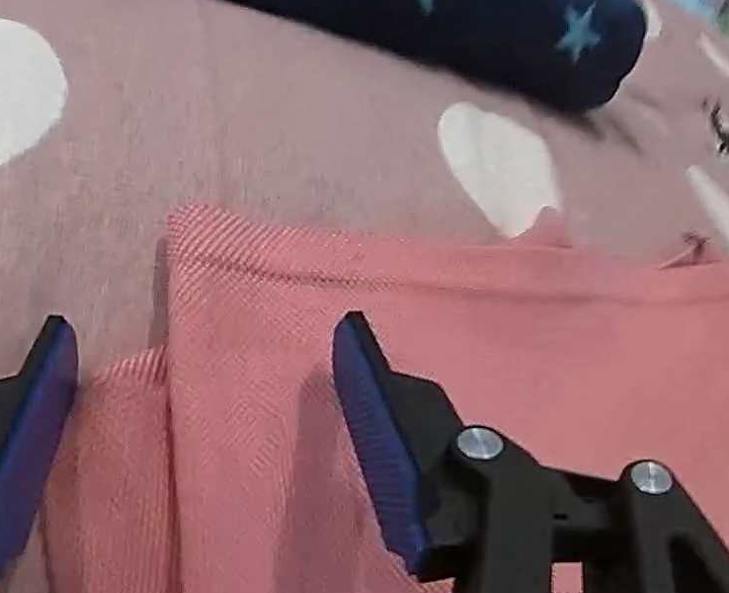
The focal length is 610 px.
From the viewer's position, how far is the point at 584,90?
0.287 m

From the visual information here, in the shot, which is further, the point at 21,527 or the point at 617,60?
the point at 617,60

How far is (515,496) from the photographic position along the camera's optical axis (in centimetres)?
7.9

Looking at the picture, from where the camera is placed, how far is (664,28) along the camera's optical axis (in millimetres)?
607

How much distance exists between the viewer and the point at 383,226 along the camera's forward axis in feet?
0.606

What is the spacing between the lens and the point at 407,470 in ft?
0.283

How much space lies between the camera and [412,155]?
0.207 meters

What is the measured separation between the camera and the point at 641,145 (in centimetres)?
32.8

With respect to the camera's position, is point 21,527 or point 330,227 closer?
point 21,527

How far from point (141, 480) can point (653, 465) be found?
0.092 metres

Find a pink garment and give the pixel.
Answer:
[462,374]

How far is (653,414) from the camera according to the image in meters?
0.199

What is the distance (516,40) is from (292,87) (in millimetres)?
123

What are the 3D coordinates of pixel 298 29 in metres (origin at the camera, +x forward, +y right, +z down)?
(0.227, -0.024, -0.107)

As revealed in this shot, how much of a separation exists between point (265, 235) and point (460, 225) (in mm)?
76

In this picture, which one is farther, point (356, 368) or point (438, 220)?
point (438, 220)

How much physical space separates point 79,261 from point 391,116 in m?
0.128

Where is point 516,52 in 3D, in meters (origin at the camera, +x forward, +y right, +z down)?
(0.264, 0.076, -0.108)
